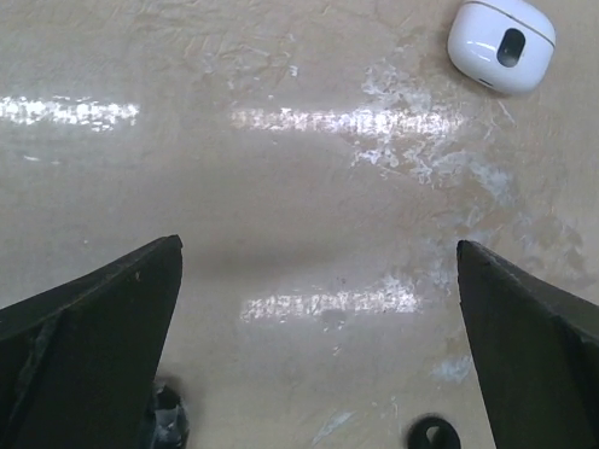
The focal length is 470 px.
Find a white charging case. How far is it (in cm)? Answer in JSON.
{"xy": [500, 39], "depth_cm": 22.5}
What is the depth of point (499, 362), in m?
0.108
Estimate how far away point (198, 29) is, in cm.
21.4
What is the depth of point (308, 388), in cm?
22.9
